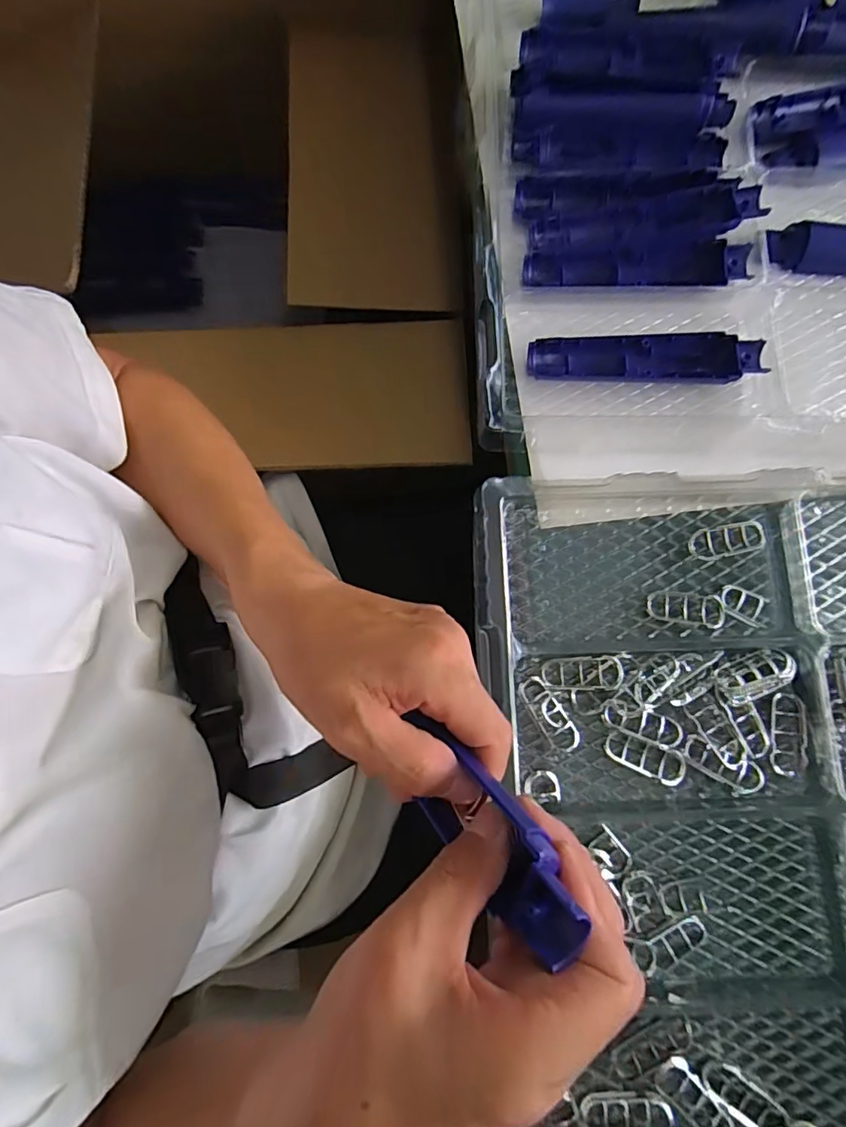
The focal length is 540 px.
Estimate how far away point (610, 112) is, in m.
0.417
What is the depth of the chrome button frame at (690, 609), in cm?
37.4
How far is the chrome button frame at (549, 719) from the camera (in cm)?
36.0
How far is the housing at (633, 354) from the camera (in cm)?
40.0
